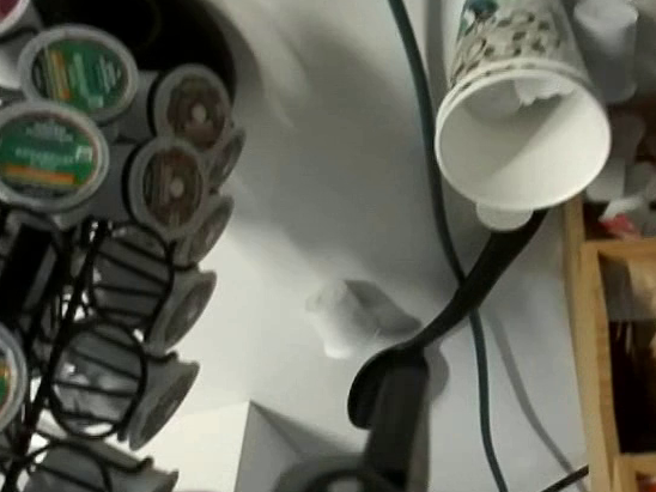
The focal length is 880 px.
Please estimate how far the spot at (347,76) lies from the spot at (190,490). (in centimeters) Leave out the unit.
41.5
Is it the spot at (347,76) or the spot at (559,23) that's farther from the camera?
spot at (347,76)
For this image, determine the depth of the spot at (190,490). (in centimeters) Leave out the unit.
79.5
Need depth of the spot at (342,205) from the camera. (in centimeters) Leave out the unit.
64.5
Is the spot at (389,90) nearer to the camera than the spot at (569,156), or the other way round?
spot at (569,156)
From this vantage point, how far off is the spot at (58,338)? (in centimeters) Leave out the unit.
41.3
